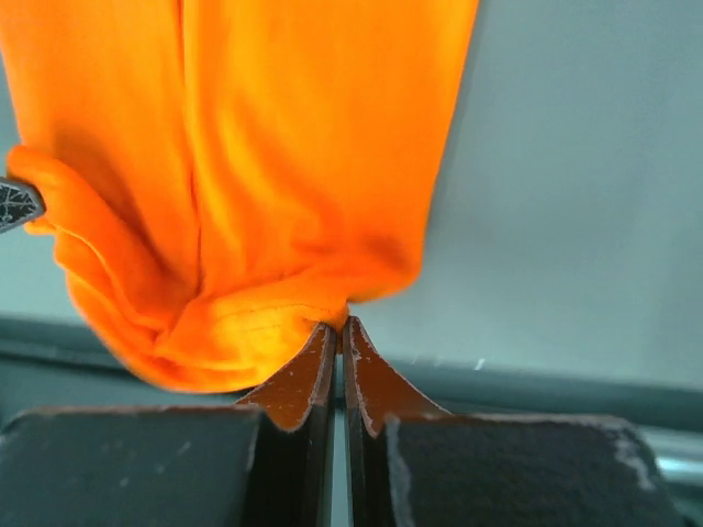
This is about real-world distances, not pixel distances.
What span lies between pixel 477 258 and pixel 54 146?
0.205 m

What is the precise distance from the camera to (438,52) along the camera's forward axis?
155 mm

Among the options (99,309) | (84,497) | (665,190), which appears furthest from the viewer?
(99,309)

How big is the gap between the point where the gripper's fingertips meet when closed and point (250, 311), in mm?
42

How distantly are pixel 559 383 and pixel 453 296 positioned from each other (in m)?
0.064

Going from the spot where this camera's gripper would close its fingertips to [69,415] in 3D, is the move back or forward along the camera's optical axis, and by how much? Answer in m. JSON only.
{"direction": "back", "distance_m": 0.116}

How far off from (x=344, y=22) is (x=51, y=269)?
0.737ft

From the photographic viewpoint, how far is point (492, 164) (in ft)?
0.547

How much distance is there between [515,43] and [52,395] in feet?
1.165

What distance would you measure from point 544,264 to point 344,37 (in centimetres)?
11.9

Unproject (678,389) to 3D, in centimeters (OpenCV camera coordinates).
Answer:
(13.9, 5.2, 18.0)

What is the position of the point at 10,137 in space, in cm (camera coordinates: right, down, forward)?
(-18.2, -6.9, 22.7)

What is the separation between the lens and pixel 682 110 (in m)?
0.143

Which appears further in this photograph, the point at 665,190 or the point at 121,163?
the point at 121,163

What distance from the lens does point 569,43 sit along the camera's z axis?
0.145 metres

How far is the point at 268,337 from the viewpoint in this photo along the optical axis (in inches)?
6.68

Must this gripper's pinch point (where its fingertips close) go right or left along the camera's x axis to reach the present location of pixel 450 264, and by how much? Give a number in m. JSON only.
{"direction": "right", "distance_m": 0.047}

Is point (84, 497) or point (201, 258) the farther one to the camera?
point (201, 258)

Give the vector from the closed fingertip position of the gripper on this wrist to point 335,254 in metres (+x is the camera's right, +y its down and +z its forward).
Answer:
(-0.003, -0.026, 0.034)

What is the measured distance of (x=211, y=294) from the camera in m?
0.195

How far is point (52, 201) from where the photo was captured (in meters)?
0.180

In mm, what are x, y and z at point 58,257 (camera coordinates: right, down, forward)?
(-125, -4, 182)

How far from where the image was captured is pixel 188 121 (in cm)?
18.7

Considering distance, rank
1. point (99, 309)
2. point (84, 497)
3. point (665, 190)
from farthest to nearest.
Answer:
point (99, 309), point (665, 190), point (84, 497)

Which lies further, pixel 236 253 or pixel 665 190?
pixel 236 253

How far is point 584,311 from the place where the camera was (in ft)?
0.587

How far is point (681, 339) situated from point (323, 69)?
180mm
